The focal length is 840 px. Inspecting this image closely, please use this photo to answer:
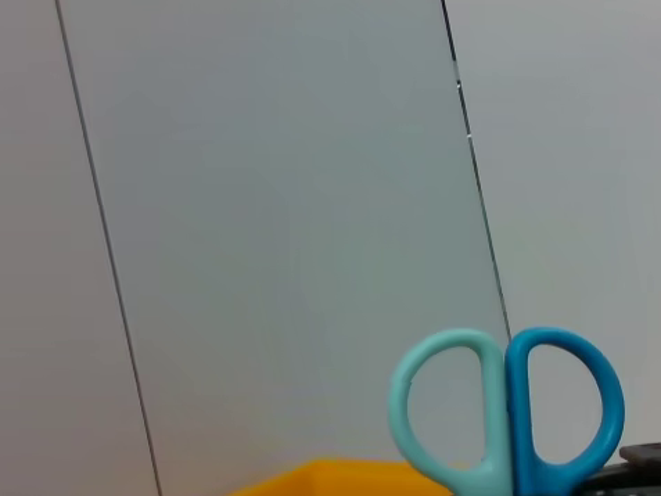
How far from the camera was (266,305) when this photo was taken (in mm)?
549

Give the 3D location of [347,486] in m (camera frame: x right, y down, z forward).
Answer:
(0.010, 0.143, 0.502)

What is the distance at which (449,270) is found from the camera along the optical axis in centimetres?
72.0

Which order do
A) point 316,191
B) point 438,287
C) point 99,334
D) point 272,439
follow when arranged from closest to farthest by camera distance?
point 99,334
point 272,439
point 316,191
point 438,287

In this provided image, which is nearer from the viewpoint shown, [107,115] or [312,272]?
[107,115]

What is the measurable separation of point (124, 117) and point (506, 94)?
15.14 inches

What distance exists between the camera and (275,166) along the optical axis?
0.577 m

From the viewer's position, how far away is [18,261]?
1.397 feet

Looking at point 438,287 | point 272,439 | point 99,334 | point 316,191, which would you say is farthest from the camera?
point 438,287

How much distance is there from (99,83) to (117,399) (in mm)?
177

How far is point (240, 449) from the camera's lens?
511 mm

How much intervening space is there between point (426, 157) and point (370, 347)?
187 millimetres

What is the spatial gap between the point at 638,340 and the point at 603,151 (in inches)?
6.31

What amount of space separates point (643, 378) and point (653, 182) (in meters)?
0.165

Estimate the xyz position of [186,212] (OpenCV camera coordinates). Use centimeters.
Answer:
(-8.7, -2.1, 51.1)

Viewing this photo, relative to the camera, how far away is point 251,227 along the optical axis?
0.550 meters

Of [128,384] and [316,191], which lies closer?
[128,384]

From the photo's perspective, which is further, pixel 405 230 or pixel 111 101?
pixel 405 230

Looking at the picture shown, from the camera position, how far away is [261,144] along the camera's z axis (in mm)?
570

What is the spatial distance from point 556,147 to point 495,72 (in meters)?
0.088

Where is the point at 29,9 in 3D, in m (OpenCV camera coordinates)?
(-0.159, -0.127, 0.456)

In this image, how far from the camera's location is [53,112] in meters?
0.455

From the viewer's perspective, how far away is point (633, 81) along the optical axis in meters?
0.687
